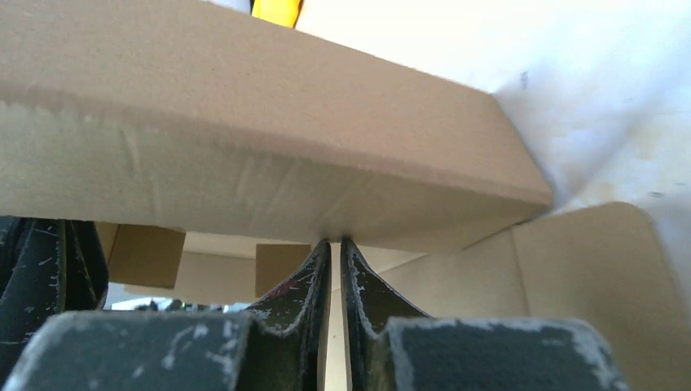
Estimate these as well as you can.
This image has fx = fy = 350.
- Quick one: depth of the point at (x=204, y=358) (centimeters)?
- about 3.1 cm
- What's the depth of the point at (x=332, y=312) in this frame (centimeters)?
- about 7.7 cm
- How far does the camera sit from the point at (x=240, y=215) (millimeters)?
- about 122 mm
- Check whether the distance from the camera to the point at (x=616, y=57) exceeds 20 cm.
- no
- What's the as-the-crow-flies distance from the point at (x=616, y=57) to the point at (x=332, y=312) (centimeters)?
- about 12.0 cm
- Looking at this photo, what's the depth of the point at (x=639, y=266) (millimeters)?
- about 101 mm
